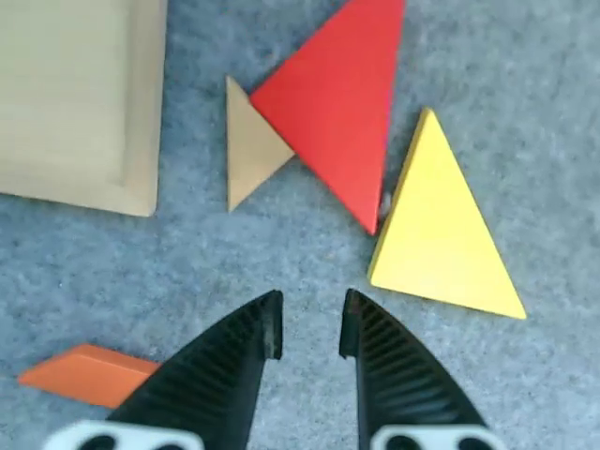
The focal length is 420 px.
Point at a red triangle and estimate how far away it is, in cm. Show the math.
Position in the image: (341, 104)
Edges: (251, 100), (389, 117)
Span in pixels = sqrt((389 - 251)^2 + (117 - 100)^2) = 139 px
Physical span ≈ 4.9 cm
Depth = focal length * physical span / span in pixels = 420 * 4.9 / 139 = 14.8 cm
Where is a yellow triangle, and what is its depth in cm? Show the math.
Position in the image: (442, 234)
Edges: (370, 261), (479, 211)
Span in pixels = sqrt((479 - 370)^2 + (261 - 211)^2) = 120 px
Physical span ≈ 4.6 cm
Depth = focal length * physical span / span in pixels = 420 * 4.6 / 120 = 16.1 cm
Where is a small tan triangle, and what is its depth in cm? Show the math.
Position in the image: (248, 144)
Edges: (227, 143), (284, 142)
Span in pixels = sqrt((284 - 227)^2 + (143 - 142)^2) = 57 px
Physical span ≈ 2.0 cm
Depth = focal length * physical span / span in pixels = 420 * 2.0 / 57 = 14.7 cm
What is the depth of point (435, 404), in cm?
8.2
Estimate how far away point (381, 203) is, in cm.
16.3
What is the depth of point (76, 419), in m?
0.206
